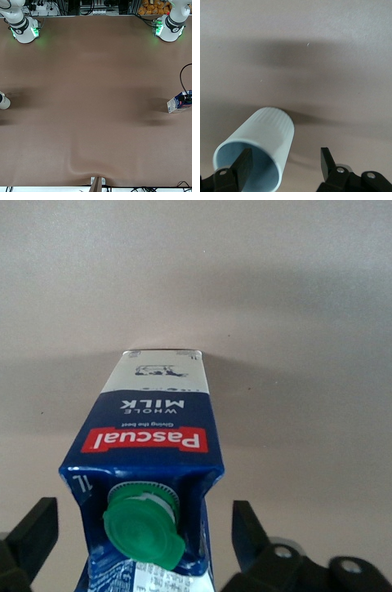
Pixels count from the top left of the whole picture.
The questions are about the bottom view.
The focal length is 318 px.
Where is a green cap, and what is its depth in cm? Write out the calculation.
Position in the image: (144, 527)
Edges: (135, 561), (158, 483)
Span in pixels = √((158 − 135)² + (561 − 483)²) = 81 px
Physical span ≈ 3.4 cm
Distance = focal length × physical span ÷ span in pixels = 318 × 3.4 ÷ 81 = 13.3 cm
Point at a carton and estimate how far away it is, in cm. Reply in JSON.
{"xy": [145, 436], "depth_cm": 14.7}
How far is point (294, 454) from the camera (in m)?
0.34
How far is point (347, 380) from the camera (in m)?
0.31
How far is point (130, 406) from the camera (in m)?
0.18
